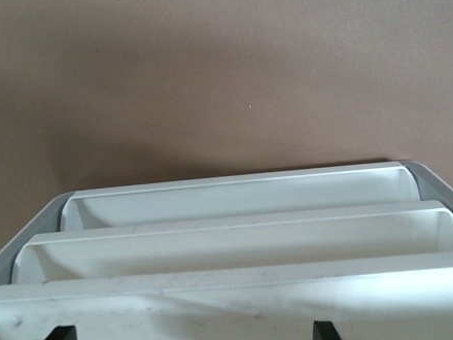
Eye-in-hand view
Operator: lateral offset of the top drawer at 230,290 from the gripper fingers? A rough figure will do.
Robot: 13 millimetres right
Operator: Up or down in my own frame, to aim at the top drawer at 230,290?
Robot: Up
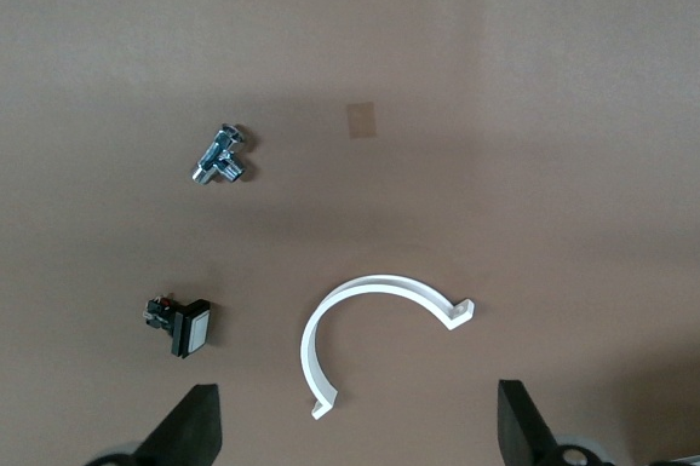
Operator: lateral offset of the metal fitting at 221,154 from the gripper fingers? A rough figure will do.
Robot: 141 millimetres left
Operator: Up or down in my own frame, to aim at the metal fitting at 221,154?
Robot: Up
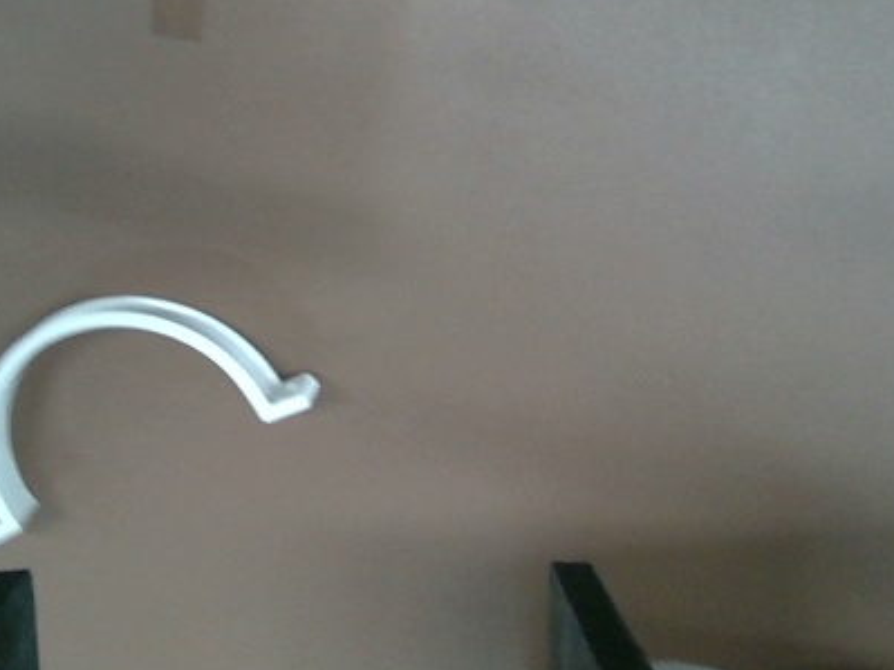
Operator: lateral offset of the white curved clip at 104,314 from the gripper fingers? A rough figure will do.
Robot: 112 millimetres left
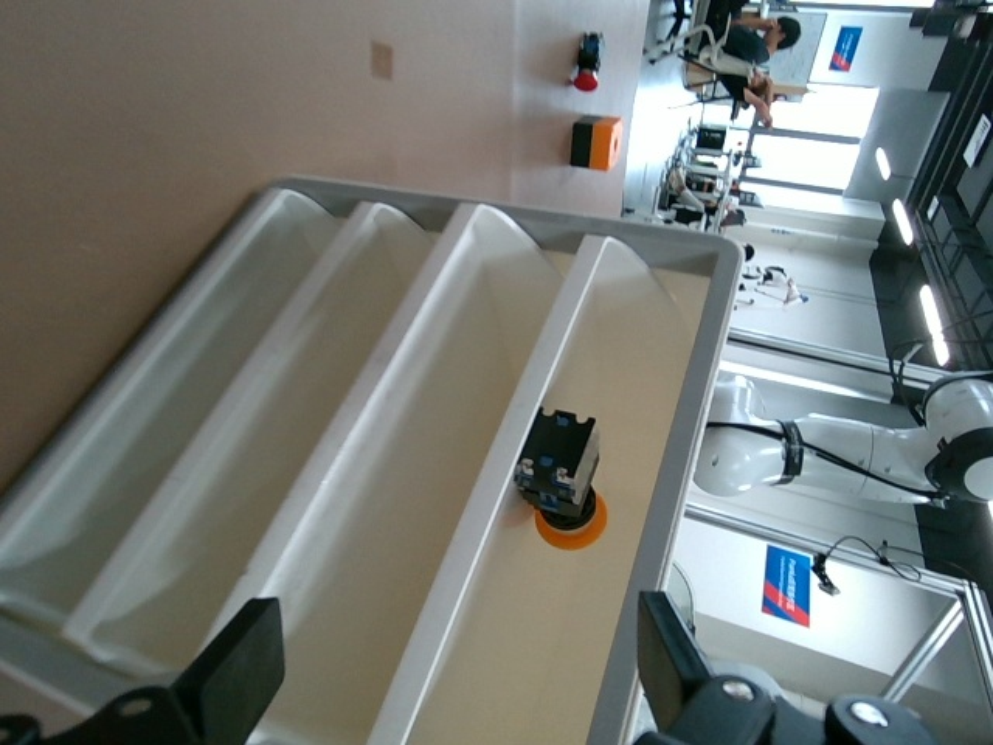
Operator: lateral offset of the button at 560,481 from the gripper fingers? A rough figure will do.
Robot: 35 millimetres right
